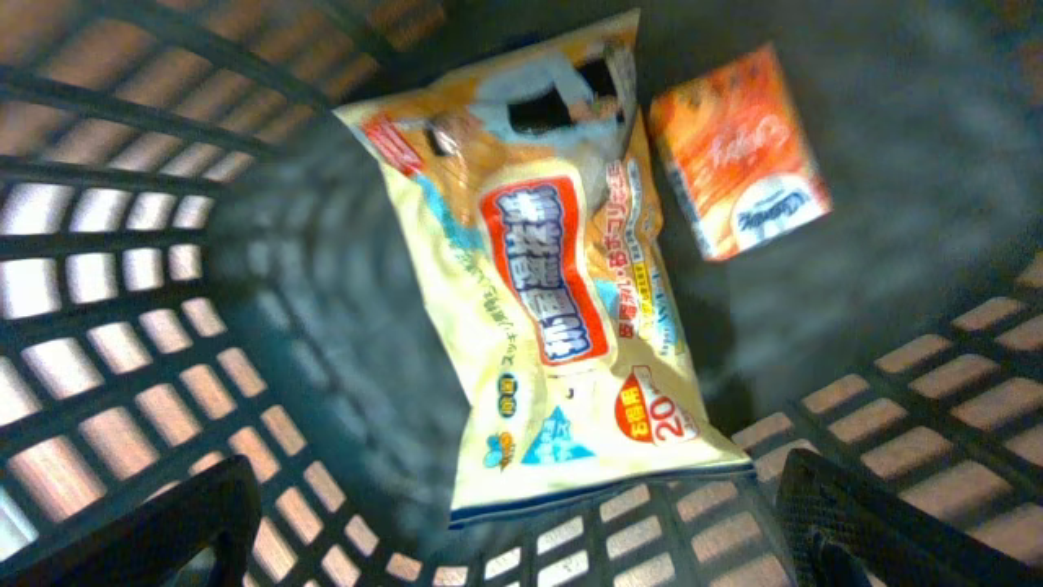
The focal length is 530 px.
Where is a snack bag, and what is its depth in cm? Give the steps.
Position in the image: (509, 147)
Opposite edges: (487, 62), (595, 491)
Size in the image = √((595 - 487)² + (491 - 62)²) = 442 px
Actual size ≈ 18.7 cm
Depth = focal length · actual size / size in the image = 530 · 18.7 / 442 = 22.4 cm
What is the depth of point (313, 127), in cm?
24.6
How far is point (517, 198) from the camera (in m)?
0.21
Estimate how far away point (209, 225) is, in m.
0.26
